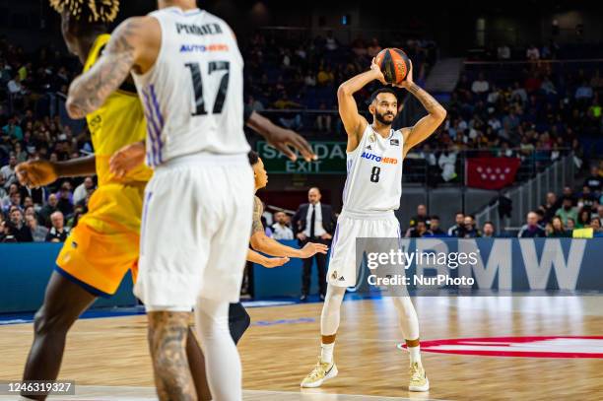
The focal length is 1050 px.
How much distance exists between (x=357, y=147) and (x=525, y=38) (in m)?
32.5

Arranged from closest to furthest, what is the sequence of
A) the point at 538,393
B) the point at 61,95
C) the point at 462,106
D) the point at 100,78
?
the point at 100,78 → the point at 538,393 → the point at 61,95 → the point at 462,106

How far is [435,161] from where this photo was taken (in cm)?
2691

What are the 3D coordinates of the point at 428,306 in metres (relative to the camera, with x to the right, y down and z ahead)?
(2.07, 1.74, 17.19)

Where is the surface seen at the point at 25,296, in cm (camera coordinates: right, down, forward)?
(-435, 151, 1659)

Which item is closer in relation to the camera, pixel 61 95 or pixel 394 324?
pixel 394 324

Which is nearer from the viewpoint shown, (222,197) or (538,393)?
(222,197)

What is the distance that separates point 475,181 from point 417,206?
1.61 meters

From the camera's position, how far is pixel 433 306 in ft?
56.4

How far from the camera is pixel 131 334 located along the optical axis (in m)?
13.2

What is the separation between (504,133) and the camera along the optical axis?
30.0 m

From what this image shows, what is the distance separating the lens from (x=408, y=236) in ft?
72.3

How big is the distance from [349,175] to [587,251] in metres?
12.9

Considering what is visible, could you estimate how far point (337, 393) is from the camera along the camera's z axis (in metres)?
8.05

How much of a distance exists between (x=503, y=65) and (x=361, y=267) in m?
15.6

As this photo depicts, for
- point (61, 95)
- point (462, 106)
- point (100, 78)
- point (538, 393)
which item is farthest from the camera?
point (462, 106)

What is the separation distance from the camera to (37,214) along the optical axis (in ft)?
63.1

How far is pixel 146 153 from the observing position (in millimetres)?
4797

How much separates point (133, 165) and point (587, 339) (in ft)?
28.1

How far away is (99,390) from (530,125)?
23940mm

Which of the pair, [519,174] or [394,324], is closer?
[394,324]

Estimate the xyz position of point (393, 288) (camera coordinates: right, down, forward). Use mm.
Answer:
(743, 708, 8500)

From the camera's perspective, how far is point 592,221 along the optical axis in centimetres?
2211
